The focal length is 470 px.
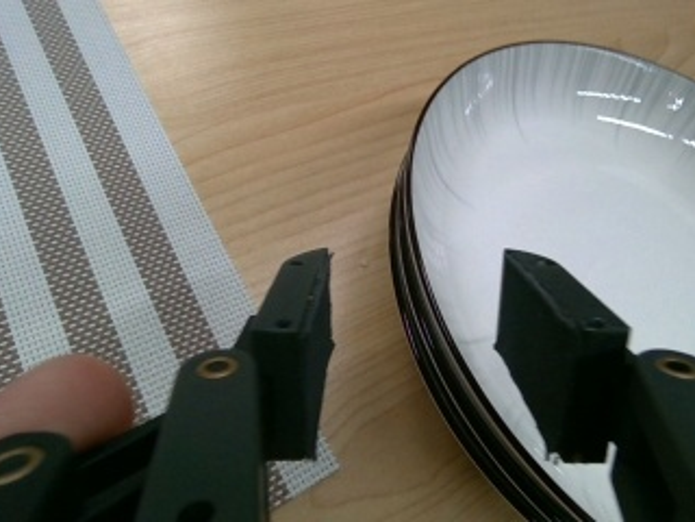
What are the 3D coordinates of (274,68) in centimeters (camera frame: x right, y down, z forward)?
(-3.0, -8.1, 20.1)

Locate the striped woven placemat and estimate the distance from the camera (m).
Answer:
[35,218], 0.146 m

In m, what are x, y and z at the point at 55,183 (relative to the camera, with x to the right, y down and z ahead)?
(-0.091, -0.024, 0.153)

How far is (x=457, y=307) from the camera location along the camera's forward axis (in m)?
0.146

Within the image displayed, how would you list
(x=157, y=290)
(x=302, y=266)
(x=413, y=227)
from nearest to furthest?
(x=302, y=266) → (x=413, y=227) → (x=157, y=290)

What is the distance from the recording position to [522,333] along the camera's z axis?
9.0cm

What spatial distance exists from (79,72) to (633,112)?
213 mm

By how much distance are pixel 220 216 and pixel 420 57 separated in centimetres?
13.3

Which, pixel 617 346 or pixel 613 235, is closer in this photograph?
pixel 617 346

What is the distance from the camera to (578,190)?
184 millimetres

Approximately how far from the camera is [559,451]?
7.5 cm

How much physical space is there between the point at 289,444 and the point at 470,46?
0.751 ft

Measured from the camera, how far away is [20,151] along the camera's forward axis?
156mm

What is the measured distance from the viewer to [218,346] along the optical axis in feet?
0.452

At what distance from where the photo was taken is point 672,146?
0.188 meters

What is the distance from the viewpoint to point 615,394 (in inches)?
2.83

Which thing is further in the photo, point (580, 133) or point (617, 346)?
point (580, 133)

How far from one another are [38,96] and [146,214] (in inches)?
2.40
